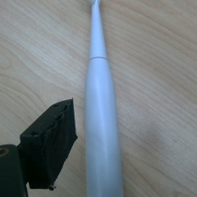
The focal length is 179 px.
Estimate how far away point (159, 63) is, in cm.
16.6
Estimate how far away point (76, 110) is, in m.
0.148
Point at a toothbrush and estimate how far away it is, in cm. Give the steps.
Pixel: (101, 123)
Edge pixels: (85, 98), (115, 98)
Apparent size = 115 - 85 = 30 px
True size: about 2.3 cm
Depth = focal length * true size / apparent size = 179 * 2.3 / 30 = 13.7 cm
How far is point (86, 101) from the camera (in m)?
0.138
